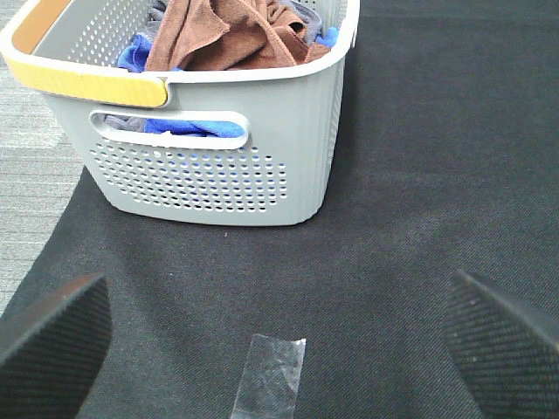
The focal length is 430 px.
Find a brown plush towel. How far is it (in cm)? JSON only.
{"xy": [228, 34], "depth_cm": 45.3}
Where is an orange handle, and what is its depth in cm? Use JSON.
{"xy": [79, 74], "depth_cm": 29.2}
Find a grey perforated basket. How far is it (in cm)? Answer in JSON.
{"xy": [217, 165], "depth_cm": 35.4}
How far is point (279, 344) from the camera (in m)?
0.356
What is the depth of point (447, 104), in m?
0.535
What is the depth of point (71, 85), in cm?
30.0
